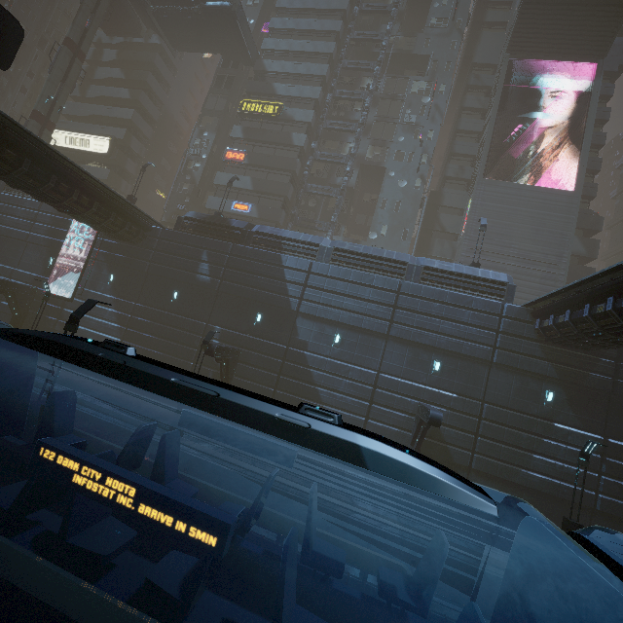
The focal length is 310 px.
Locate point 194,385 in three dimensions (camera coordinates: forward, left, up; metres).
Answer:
(3.52, 1.32, -0.84)

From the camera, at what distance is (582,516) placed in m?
16.0

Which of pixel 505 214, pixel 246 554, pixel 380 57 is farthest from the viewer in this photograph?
pixel 380 57

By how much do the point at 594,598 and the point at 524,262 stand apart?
3261cm

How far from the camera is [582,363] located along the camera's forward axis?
17109 mm

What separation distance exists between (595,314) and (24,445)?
1844 centimetres

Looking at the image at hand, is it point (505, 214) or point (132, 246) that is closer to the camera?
point (132, 246)

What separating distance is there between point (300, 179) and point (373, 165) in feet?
28.2

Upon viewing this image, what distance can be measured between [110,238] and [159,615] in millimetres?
27257

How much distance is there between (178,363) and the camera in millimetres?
21328

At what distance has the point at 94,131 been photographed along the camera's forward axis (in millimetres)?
42312

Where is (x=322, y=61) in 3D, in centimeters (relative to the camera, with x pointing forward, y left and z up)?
(3588, -129, 2876)

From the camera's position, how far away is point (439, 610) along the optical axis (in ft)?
28.7

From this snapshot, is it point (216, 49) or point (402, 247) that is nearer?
point (402, 247)

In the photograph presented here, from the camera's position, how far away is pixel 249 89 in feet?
120

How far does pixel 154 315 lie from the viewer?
22344 mm

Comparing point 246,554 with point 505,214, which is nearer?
point 246,554

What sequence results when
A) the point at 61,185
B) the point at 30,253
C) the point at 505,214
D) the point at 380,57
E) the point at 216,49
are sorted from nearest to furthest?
the point at 61,185 → the point at 30,253 → the point at 505,214 → the point at 380,57 → the point at 216,49

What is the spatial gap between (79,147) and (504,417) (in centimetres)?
5613

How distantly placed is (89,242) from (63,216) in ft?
12.6

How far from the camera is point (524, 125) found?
149 ft

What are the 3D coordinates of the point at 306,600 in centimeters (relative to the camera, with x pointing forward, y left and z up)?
(349, 6, -324)

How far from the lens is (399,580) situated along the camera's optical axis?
11.9 ft
